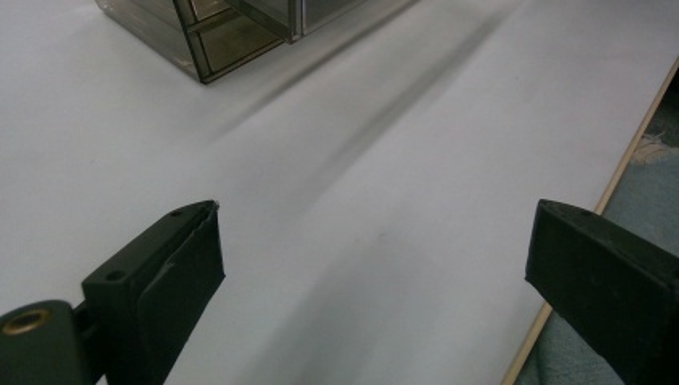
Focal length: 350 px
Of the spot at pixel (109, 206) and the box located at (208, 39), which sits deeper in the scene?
the box located at (208, 39)
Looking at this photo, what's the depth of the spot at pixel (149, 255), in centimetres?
approx. 6.7 centimetres
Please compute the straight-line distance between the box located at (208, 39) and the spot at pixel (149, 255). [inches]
approx. 7.0 inches
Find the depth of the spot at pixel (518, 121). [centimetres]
approx. 21.6 centimetres
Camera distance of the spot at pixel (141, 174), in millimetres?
approx. 183 millimetres
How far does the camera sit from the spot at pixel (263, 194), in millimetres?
approx. 178 millimetres
